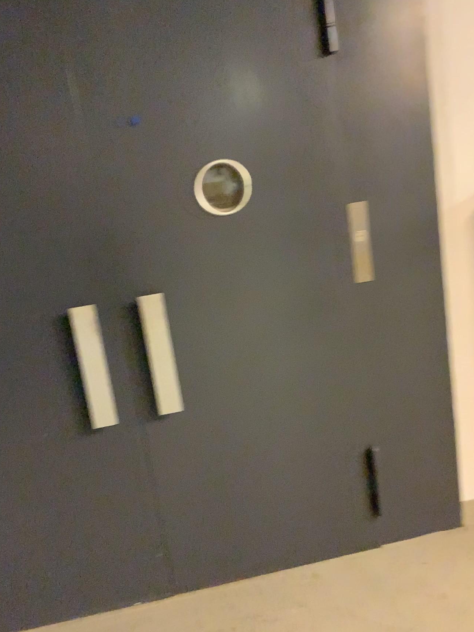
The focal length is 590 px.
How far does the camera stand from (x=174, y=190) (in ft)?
6.75

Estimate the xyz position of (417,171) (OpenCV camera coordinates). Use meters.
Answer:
(0.67, -0.54, 2.18)

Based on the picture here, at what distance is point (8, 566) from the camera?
223 cm

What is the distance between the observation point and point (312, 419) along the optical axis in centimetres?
230

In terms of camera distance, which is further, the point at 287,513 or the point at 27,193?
the point at 287,513

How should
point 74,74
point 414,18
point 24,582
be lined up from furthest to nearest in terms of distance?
point 24,582
point 414,18
point 74,74

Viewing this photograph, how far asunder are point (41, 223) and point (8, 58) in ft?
1.76

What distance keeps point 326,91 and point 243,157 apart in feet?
1.23

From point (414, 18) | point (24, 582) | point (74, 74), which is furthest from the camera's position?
point (24, 582)

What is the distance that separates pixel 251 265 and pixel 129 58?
2.67ft

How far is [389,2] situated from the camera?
2.04m

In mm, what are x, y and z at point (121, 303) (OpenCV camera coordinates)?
(-414, -44, 2108)

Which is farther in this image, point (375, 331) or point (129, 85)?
point (375, 331)

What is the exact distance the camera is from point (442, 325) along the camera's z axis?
7.59 feet

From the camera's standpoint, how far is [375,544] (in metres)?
2.44

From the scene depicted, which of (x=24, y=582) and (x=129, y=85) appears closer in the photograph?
(x=129, y=85)

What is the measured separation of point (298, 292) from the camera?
219cm

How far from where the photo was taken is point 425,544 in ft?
7.90

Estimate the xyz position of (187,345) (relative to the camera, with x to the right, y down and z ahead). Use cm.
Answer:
(-18, 11, 218)

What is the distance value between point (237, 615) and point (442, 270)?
1506mm

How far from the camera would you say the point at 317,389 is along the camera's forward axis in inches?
89.8

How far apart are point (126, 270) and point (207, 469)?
0.83m

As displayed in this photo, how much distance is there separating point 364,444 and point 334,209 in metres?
0.94
